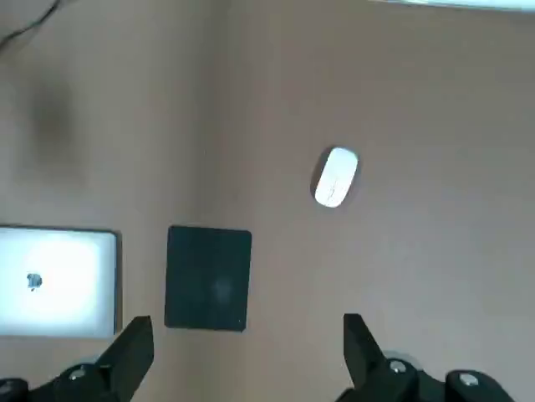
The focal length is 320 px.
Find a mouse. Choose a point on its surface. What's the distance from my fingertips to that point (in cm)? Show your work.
Where the fingertips would meet: pixel (250, 316), depth ~ 15.6 cm
Mouse: pixel (336, 176), depth ~ 60.6 cm
Ahead = object depth - fingertip depth = 60.6 - 15.6 = 45.0 cm
Right of the fingertips ~ 13.5 cm
Down from the fingertips ~ -10.4 cm
Distance = sqrt(ahead**2 + right**2 + down**2) = sqrt(45.0**2 + 13.5**2 + (-10.4)**2) = 48.1 cm
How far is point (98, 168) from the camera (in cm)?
61.7
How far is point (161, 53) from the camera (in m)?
0.60
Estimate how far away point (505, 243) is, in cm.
64.6
